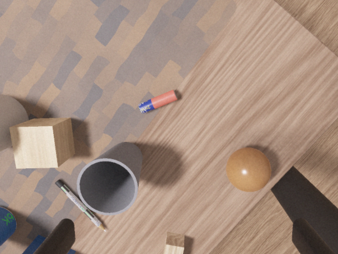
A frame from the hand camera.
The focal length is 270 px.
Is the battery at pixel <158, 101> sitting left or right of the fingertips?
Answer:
left
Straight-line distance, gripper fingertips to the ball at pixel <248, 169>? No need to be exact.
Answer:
approximately 0.20 m
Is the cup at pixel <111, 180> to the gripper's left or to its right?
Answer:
left
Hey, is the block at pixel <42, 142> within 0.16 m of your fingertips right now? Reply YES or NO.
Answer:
NO
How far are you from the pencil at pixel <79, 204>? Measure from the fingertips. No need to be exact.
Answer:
approximately 0.30 m
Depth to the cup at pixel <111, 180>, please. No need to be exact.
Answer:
approximately 0.35 m
